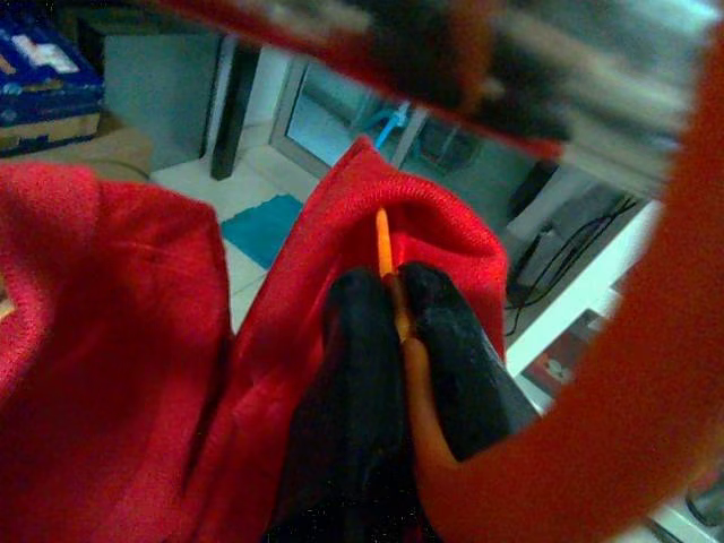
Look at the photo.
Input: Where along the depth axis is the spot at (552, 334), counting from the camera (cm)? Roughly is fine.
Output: 80 cm
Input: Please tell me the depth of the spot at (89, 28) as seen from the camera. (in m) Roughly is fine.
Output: 0.92 m
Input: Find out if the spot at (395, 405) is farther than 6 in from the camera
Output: no
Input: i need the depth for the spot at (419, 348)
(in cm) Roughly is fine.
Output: 7 cm
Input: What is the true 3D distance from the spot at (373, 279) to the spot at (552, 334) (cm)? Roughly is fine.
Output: 79 cm
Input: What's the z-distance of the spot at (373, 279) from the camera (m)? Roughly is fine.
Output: 0.09 m
